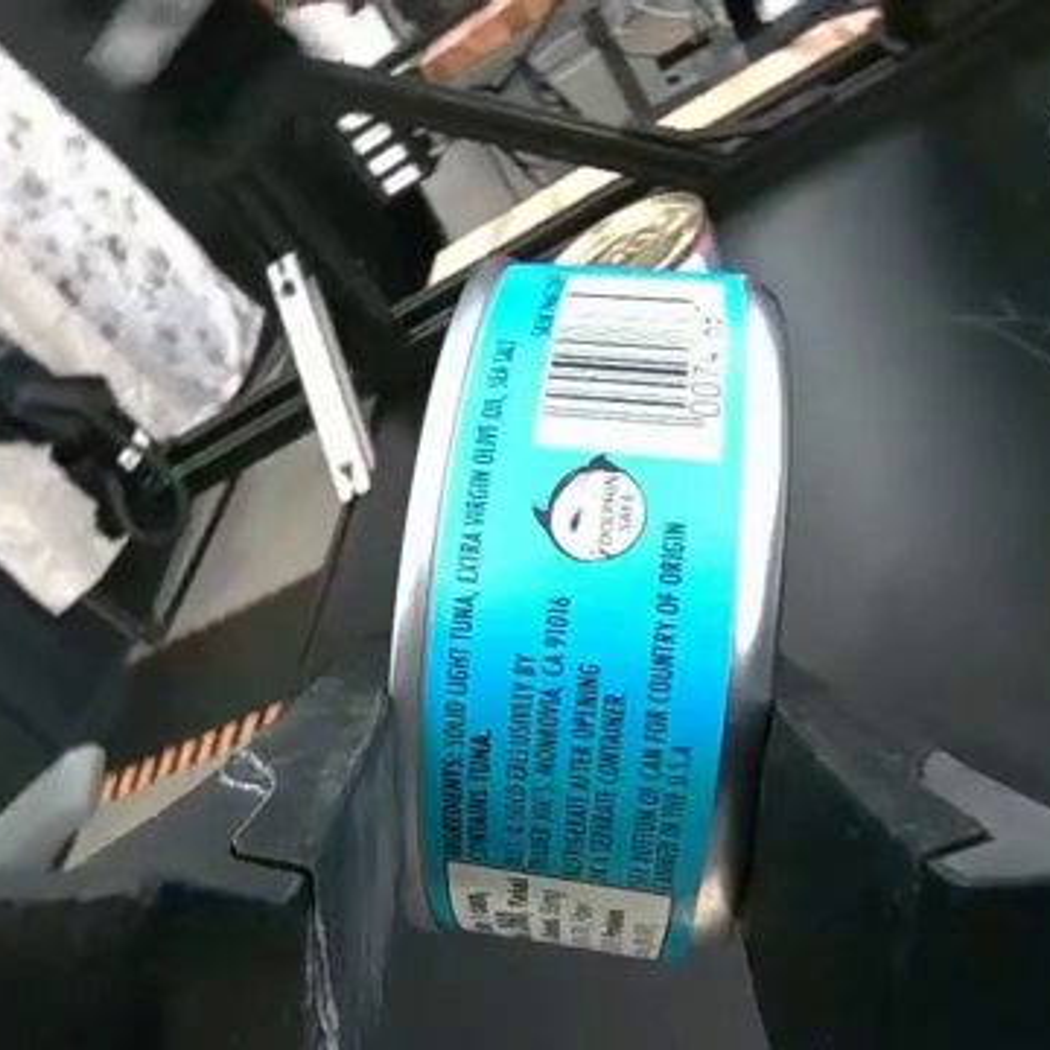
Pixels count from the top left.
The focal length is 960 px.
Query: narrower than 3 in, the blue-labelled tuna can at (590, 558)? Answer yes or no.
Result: Yes
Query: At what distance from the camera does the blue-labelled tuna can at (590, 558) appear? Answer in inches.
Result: That's 3.4 in.
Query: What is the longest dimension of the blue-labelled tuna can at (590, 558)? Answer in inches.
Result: I'd say 2.8 in.
